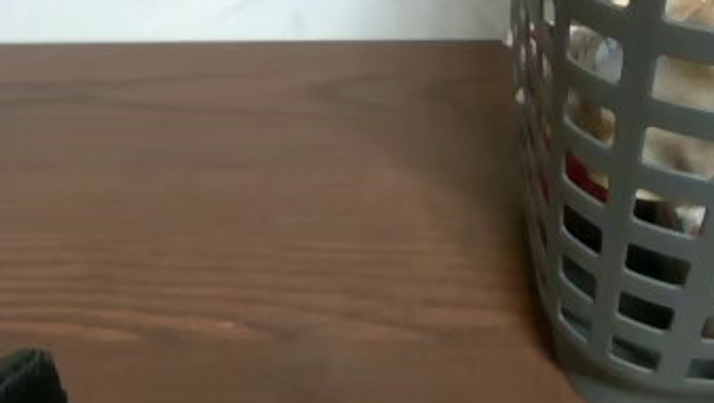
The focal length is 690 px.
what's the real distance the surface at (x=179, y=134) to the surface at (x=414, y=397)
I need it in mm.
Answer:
Roughly 272 millimetres.
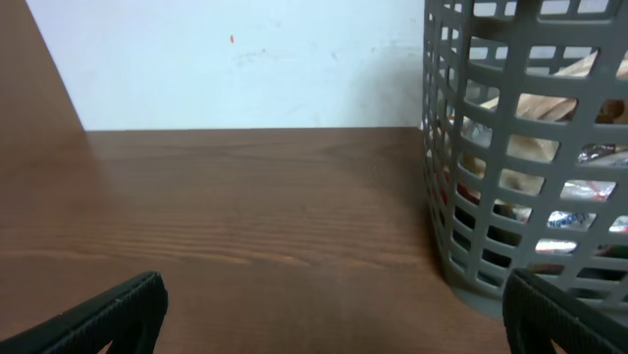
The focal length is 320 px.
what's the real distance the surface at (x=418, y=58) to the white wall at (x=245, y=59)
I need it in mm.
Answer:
Roughly 303 millimetres.
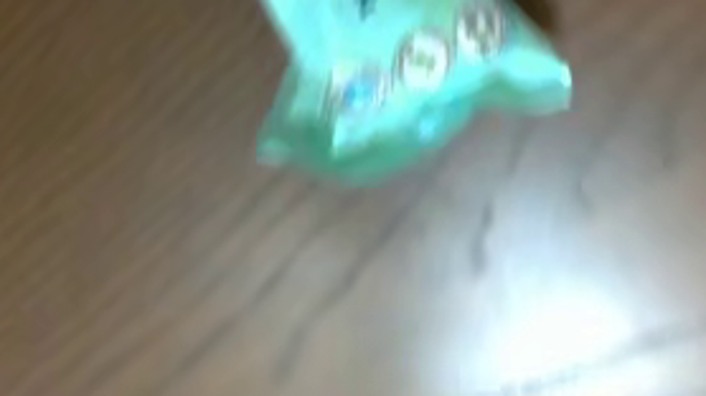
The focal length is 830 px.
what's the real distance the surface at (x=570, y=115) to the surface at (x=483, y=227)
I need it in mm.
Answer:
Roughly 42 millimetres.
